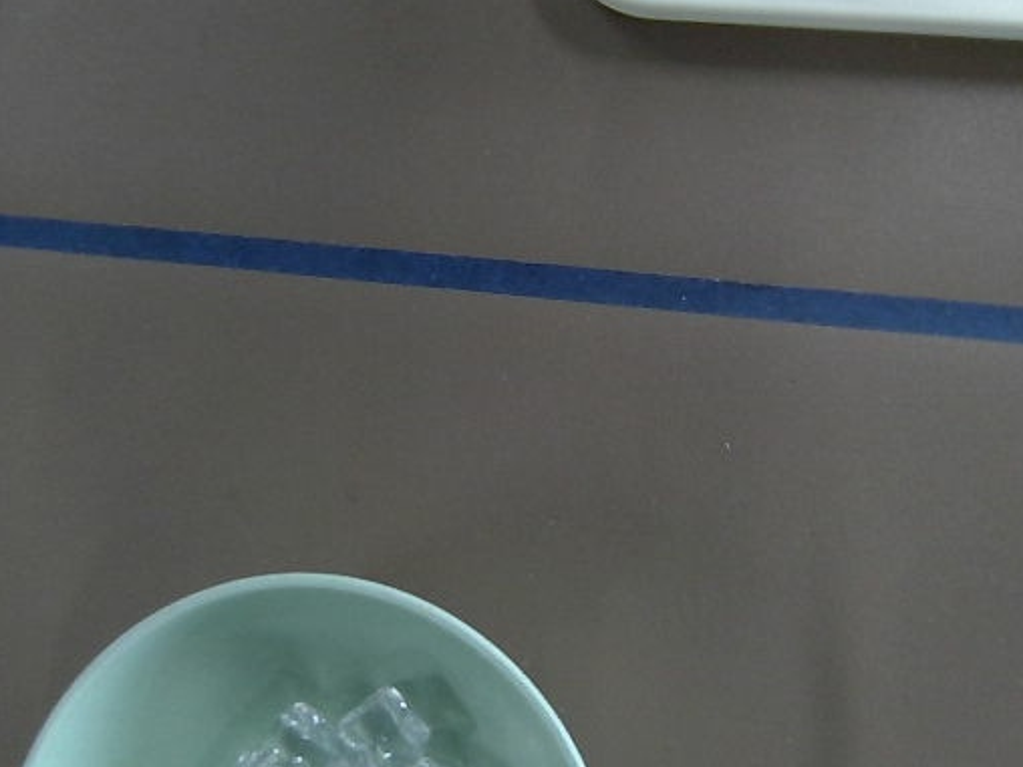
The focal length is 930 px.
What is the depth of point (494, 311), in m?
0.26
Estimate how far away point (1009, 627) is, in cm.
23.6
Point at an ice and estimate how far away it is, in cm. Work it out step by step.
Pixel: (383, 737)
Edge pixels: (346, 717), (411, 764)
Apparent size = sqrt((411 - 346)^2 + (764 - 717)^2) = 80 px
Real size: about 2.1 cm
Depth = focal length * real size / apparent size = 930 * 2.1 / 80 = 24.4 cm
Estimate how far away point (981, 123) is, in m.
0.25
